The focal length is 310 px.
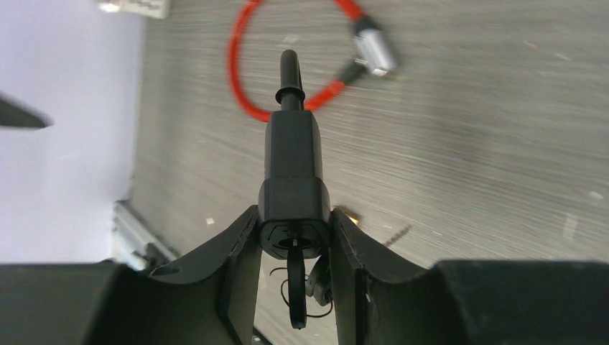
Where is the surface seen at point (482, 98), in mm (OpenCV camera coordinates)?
(136, -58, 230)

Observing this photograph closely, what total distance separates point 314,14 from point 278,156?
0.260 m

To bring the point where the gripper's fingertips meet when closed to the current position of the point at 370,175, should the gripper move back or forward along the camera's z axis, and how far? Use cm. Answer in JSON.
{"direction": "forward", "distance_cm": 14.7}

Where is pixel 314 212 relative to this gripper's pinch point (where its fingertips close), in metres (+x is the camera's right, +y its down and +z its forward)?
(0.008, -0.005, -0.034)

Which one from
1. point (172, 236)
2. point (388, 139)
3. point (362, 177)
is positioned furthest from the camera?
point (172, 236)

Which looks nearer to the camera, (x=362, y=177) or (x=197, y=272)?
(x=197, y=272)

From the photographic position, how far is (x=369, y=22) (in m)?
0.269

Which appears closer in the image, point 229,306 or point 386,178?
point 229,306

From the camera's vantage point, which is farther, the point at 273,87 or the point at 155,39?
the point at 155,39

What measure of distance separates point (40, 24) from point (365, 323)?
0.788 meters

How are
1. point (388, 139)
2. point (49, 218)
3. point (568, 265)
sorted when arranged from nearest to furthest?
point (568, 265)
point (388, 139)
point (49, 218)

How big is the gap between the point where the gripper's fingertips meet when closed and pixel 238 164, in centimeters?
29.7

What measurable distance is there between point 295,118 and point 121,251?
0.797 meters

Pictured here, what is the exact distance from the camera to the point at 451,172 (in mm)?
247

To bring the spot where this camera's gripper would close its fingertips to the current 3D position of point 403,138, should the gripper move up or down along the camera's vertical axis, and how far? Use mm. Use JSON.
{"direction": "up", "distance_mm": 51}

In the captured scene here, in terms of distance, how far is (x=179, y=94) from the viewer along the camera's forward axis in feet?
1.740

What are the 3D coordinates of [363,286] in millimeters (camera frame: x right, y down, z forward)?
(14, 24, 69)

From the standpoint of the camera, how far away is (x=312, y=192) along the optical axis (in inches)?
4.69

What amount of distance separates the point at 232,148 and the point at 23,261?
1.985ft

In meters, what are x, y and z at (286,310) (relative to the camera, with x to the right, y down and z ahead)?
(-0.018, 0.165, 0.383)

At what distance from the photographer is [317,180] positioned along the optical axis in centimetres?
12.3

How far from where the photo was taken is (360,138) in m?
0.300

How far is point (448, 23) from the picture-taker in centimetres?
24.3

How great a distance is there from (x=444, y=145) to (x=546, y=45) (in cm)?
9.0

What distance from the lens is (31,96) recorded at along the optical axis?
60.2 centimetres

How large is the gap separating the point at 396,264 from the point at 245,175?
358 mm

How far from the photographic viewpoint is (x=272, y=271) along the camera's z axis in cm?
39.6
